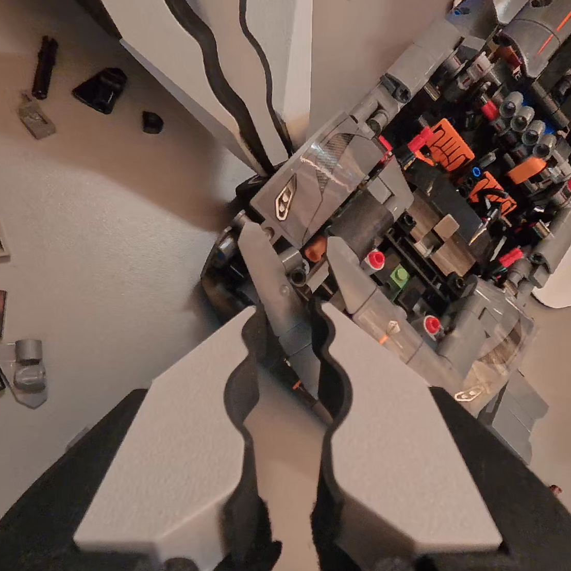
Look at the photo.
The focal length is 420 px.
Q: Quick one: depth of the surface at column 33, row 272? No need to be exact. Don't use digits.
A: Fifteen centimetres
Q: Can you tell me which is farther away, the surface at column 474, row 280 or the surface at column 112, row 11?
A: The surface at column 474, row 280
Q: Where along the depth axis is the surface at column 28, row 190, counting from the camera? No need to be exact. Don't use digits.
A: Sixteen centimetres
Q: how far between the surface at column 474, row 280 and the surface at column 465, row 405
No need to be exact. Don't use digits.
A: Five centimetres
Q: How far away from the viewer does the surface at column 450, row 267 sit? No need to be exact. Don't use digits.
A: Seventeen centimetres
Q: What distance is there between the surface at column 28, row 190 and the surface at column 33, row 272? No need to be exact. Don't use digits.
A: Three centimetres
